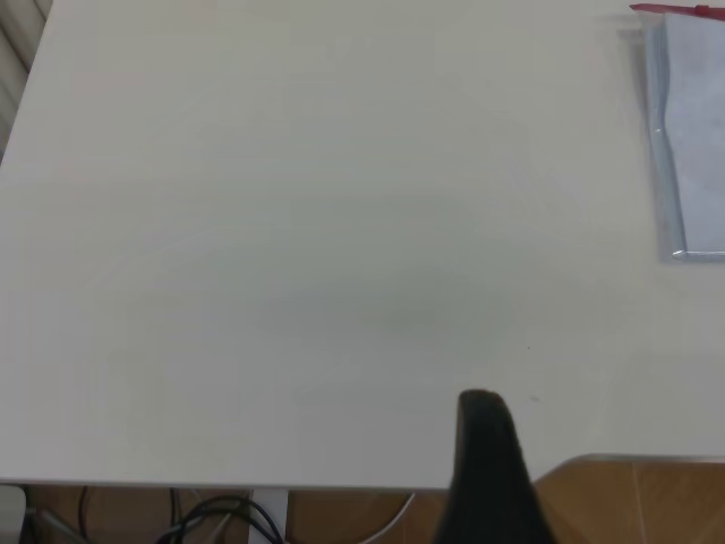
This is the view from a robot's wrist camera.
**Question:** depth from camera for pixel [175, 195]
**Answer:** Estimated at 52.6 cm.

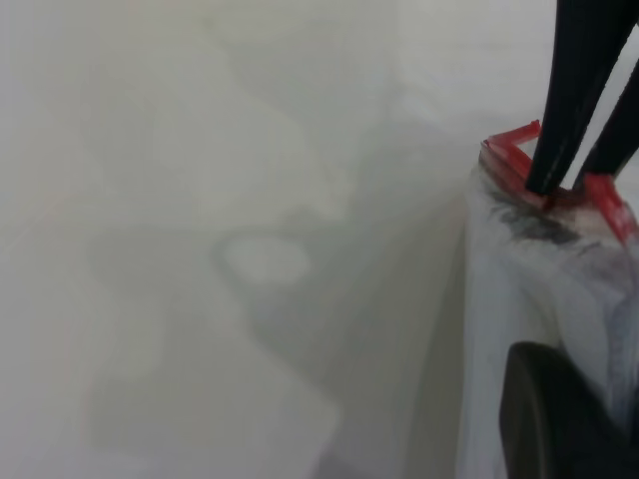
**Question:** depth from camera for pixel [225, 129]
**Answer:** Estimated at 22.3 cm.

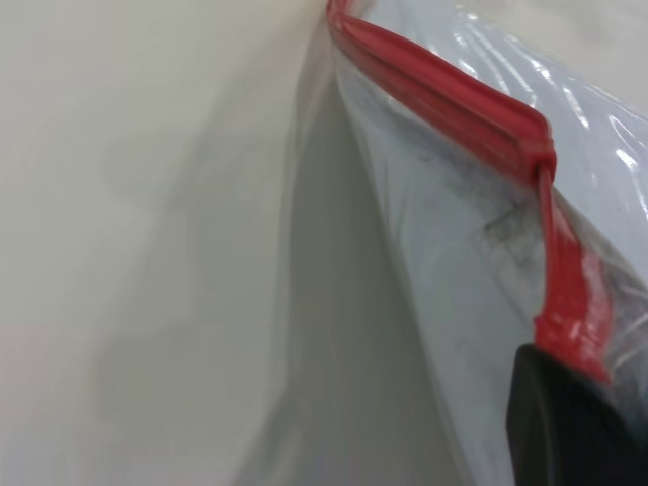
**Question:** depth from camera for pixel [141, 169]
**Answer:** Estimated at 23.2 cm.

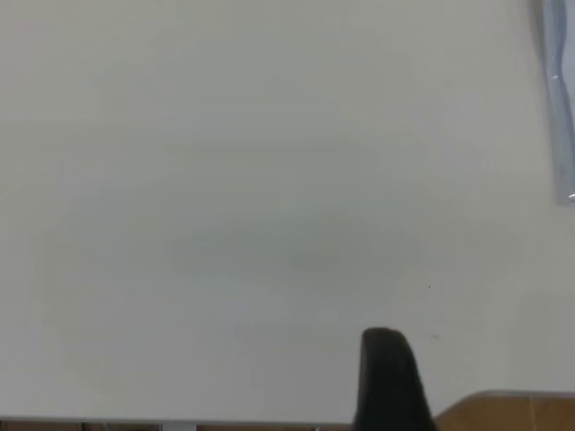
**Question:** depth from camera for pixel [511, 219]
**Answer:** Estimated at 49.7 cm.

